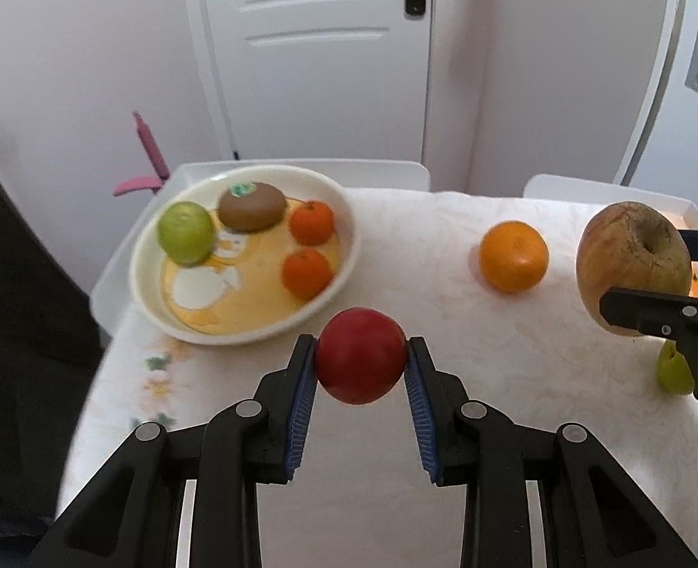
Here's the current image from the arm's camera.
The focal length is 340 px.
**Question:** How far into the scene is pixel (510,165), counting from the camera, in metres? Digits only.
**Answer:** 0.789

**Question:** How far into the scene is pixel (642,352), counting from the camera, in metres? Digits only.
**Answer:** 0.202

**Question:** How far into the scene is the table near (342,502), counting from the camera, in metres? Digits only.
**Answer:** 0.169

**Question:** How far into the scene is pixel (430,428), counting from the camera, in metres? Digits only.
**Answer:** 0.076

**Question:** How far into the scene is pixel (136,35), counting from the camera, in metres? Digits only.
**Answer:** 0.609

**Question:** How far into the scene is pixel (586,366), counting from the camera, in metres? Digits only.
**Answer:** 0.205

